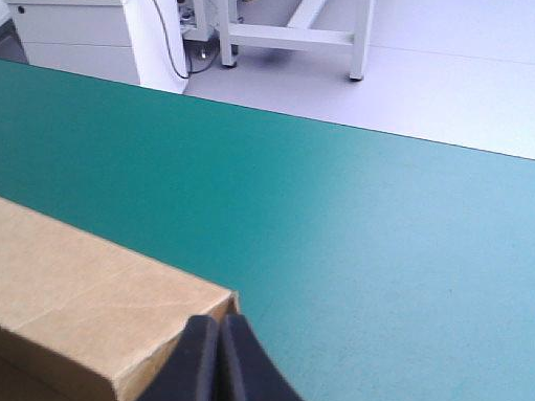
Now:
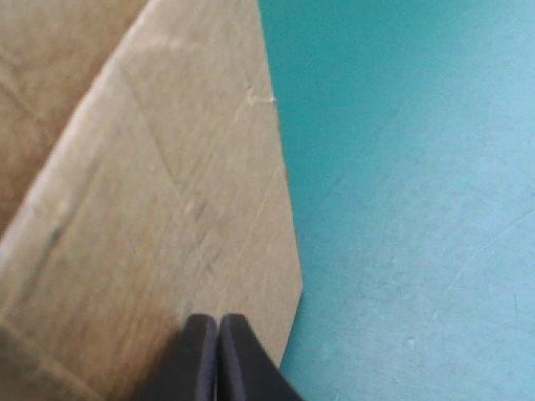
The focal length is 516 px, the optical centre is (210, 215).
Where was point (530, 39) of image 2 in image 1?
[334, 256]
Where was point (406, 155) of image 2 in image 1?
[280, 322]
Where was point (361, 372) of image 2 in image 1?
out of view
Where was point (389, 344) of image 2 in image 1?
out of view
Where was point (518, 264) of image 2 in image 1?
[345, 379]
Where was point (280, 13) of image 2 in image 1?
[196, 239]
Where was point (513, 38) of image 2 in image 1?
[326, 255]
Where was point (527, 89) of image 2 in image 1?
[336, 283]
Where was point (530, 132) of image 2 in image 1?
[341, 306]
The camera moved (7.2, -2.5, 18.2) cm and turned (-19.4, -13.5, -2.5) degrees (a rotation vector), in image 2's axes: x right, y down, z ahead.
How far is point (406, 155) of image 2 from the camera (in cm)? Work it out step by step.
Match in image 1: (280, 322)
Lens distortion: small
Corrected for the turn = (280, 322) rotated by (19.4, 13.5, 2.5) degrees = (408, 152)
Parallax in y = 152 - 155 = -3 px, too small to triangulate
Depth: about 27.4 cm
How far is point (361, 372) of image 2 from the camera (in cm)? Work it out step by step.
Match in image 1: out of view, so can't triangulate
Depth: about 23.4 cm
